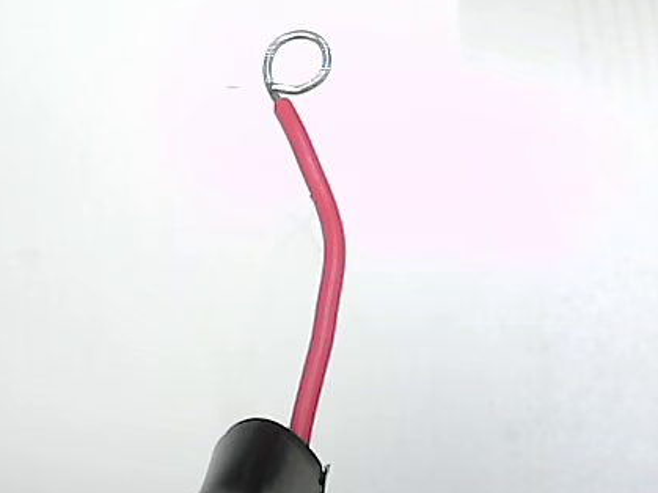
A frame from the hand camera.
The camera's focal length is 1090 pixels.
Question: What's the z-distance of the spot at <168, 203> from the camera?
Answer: 26 cm

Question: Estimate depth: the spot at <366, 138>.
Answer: 26 cm

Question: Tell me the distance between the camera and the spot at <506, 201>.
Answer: 25 cm

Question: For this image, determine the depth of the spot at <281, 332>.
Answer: 25 cm

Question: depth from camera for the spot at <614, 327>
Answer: 24 cm

